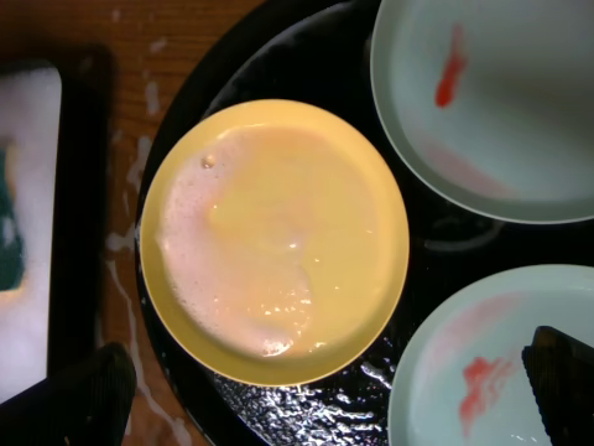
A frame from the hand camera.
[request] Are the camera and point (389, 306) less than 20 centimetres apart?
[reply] no
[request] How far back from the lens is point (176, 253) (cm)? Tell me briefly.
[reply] 29.4 centimetres from the camera.
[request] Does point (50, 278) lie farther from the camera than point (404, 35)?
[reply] yes
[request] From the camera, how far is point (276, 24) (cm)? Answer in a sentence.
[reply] Point (276, 24) sits about 27.5 centimetres away.
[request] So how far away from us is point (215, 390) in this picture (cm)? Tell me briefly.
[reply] Maybe 28.5 centimetres.
